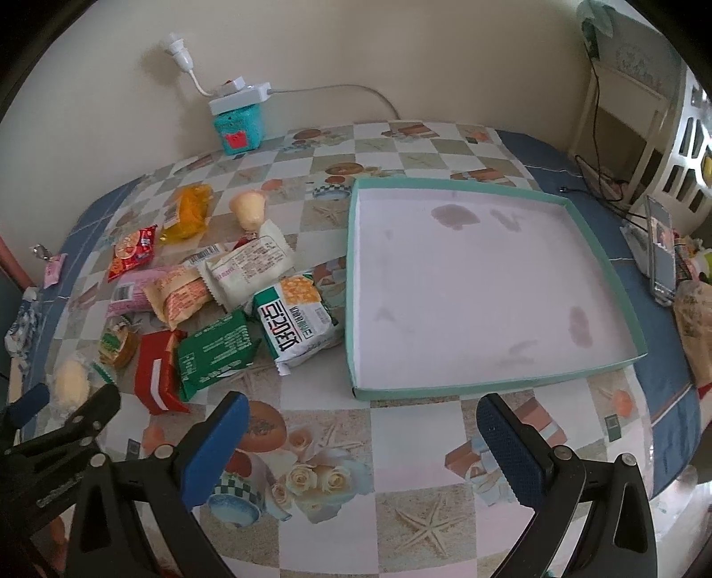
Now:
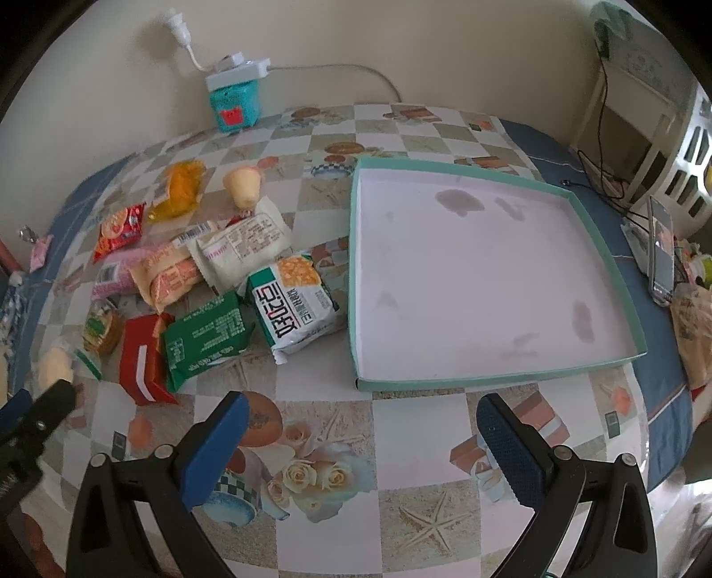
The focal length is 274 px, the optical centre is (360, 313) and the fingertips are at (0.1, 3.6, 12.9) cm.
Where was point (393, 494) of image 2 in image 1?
[389, 496]
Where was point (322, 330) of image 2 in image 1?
[322, 344]
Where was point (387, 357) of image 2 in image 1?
[384, 367]
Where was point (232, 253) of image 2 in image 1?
[239, 273]
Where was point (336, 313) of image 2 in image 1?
[335, 328]
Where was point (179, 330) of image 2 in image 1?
[190, 345]
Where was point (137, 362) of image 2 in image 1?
[152, 374]
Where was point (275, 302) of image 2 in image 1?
[279, 319]
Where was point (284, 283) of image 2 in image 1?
[287, 301]
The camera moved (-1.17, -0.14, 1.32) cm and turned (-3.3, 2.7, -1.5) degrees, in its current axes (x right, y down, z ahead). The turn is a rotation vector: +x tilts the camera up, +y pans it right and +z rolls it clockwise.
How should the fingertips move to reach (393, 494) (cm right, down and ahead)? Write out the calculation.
In image 1: (389, 496)
Lens distortion: significant, but it mostly cancels in the depth
With the camera's turn undone = (389, 496) rotated by (3.3, -2.7, 1.5) degrees = (371, 474)
Parallax in x = 371 - 393 = -22 px
Pixels from centre = 371 - 360 = 11 px
Depth = (focal length · move right - pixels from centre · move ahead) / parallax = (274 · (-1.17) - 11 · 1.32) / (-22) = (-320.58 - 14.52) / (-22) = -335.1 / (-22) = 15.2 cm
Right of the camera ≈ 2.2 cm
Down from the camera ≈ 11.9 cm
Offset = (right, down, depth) - fingertips = (2.2, 11.9, 15.2) - (0.1, 3.6, 12.9) = (2.1, 8.3, 2.3) cm
Between the fingers? no
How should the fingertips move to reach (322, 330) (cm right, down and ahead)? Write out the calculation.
In image 1: (322, 344)
Lens distortion: small
With the camera's turn undone = (322, 344) rotated by (3.3, -2.7, 1.5) degrees = (308, 327)
Parallax in x = 308 - 322 = -14 px
Pixels from centre = 308 - 360 = -52 px
Depth = (focal length · move right - pixels from centre · move ahead) / parallax = (274 · (-1.17) - (-52) · 1.32) / (-14) = (-320.58 - (-68.64)) / (-14) = -251.94 / (-14) = 18.0 cm
Right of the camera = (x - centre x) · depth / focal length = (322 - 360) · 18.0 / 274 = -2.5 cm
Down from the camera = (y - centre y) · depth / focal length = (330 - 313) · 18.0 / 274 = 1.1 cm
Offset = (right, down, depth) - fingertips = (-2.5, 1.1, 18.0) - (0.1, 3.6, 12.9) = (-2.6, -2.5, 5.1) cm
Between the fingers? no
